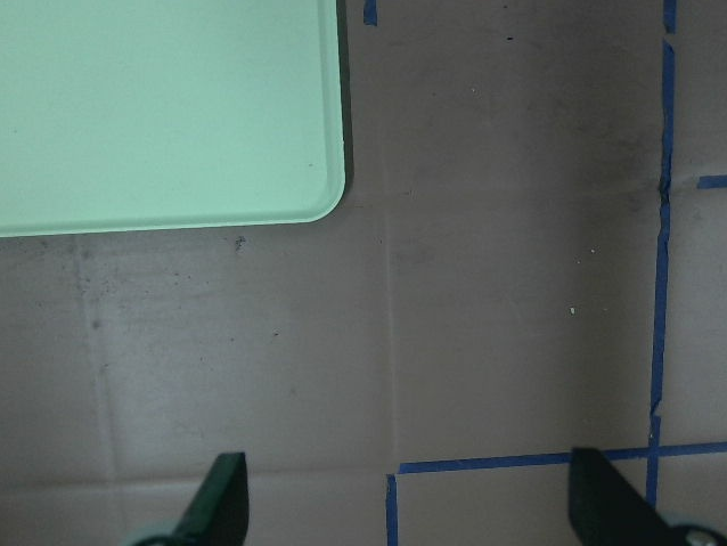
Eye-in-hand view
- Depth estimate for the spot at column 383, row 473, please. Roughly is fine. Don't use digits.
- Forty-seven centimetres
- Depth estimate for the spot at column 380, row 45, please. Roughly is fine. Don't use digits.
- Forty-one centimetres
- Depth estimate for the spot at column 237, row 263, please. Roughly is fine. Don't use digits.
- Forty-four centimetres
